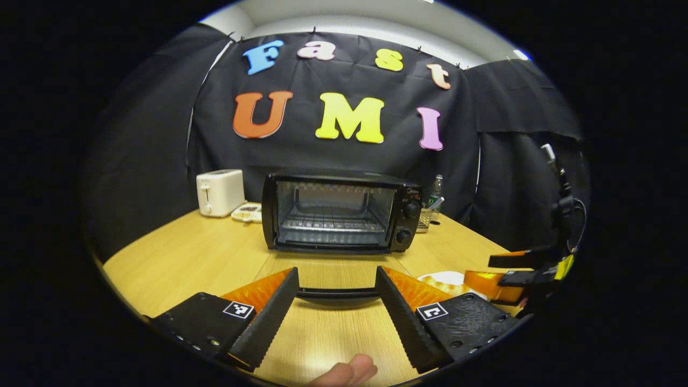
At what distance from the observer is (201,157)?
0.658m

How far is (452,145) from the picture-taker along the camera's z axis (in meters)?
0.785

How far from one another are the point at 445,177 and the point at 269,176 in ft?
2.935

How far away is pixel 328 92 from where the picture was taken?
68.7cm

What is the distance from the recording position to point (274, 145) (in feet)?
2.339

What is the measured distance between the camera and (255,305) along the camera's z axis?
0.248ft

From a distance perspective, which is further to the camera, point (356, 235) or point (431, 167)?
point (431, 167)

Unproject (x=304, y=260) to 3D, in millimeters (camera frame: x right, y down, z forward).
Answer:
(-75, 148, 325)

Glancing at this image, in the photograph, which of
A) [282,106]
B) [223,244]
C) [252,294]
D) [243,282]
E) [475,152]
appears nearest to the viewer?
[252,294]

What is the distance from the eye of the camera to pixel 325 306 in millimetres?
207

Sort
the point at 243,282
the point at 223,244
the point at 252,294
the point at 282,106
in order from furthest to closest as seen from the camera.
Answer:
the point at 282,106 → the point at 223,244 → the point at 243,282 → the point at 252,294

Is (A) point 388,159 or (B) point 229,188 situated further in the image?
(A) point 388,159

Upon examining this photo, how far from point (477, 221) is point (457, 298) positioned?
1069 millimetres

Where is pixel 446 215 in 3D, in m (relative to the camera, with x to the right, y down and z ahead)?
(0.620, 0.118, 0.863)

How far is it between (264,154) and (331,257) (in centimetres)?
62.0

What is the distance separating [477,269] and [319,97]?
0.948 m

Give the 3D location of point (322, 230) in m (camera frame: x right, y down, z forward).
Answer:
(-0.041, 0.086, 0.379)

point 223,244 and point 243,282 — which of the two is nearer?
point 243,282

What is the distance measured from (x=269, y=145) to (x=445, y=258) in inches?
32.37

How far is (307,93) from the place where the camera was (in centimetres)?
67.7

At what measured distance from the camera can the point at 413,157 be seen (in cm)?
77.9

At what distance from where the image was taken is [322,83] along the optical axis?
0.672m

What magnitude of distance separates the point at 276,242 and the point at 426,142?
83.3 cm
